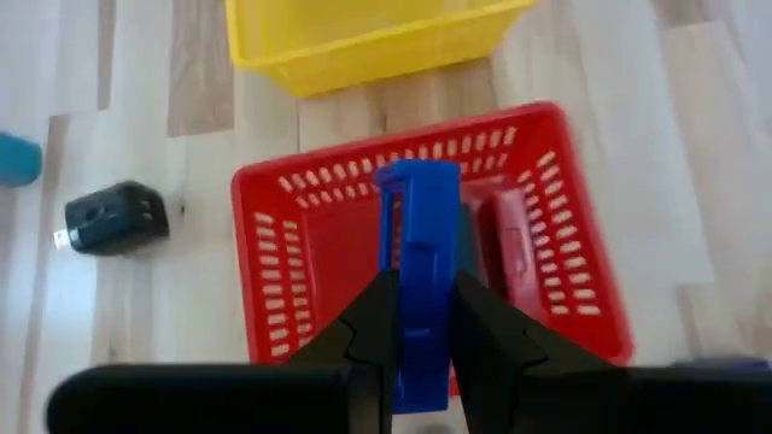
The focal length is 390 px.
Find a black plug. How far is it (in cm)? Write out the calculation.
Position in the image: (116, 221)
Opposite edges: (97, 192), (120, 253)
Size in pixels = √((120 - 97)² + (253 - 192)²) = 65 px
Physical size ≈ 3.6 cm
Distance from the camera = focal length · physical size / size in pixels = 390 · 3.6 / 65 = 21.6 cm
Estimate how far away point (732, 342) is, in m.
0.20
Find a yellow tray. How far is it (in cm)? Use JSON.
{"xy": [326, 46], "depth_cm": 18.9}
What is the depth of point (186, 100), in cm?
25.8
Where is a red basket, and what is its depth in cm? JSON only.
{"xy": [306, 211], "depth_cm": 22.8}
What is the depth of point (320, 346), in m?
0.06
